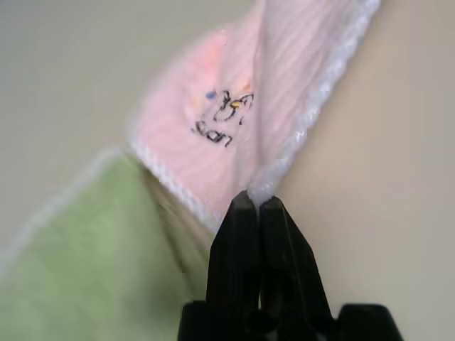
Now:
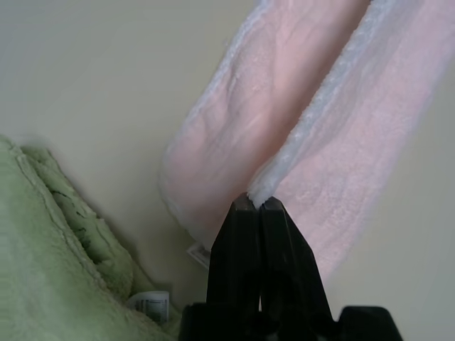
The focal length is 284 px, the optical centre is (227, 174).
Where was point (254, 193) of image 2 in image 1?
moved
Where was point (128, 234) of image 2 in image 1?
hidden
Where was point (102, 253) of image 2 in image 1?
hidden
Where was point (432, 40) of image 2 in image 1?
out of view
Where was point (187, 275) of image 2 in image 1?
hidden
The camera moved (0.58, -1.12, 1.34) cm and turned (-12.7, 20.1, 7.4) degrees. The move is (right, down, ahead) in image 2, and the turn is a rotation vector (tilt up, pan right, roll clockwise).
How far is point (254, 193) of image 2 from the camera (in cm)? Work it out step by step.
Match in image 1: it moved, so can't triangulate
Depth ≈ 11.1 cm
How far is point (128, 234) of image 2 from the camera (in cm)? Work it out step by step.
Match in image 1: hidden, so can't triangulate
Depth ≈ 19.3 cm
